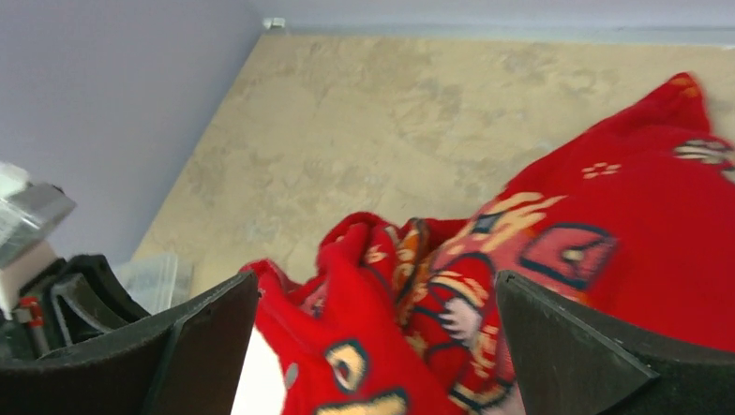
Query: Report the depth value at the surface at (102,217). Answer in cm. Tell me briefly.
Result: Roughly 64.8 centimetres.
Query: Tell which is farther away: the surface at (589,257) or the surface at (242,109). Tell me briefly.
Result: I think the surface at (242,109).
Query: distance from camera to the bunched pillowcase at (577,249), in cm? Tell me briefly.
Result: That's 21.3 centimetres.
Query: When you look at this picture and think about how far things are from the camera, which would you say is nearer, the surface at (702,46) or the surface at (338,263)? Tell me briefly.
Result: The surface at (338,263) is nearer the lens.
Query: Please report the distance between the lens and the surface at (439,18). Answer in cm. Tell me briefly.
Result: Its depth is about 57.4 centimetres.
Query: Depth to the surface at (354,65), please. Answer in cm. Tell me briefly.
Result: The camera is 62.0 centimetres from the surface at (354,65).
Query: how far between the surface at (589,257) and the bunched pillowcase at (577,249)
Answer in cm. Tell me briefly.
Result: The distance is about 0.8 centimetres.
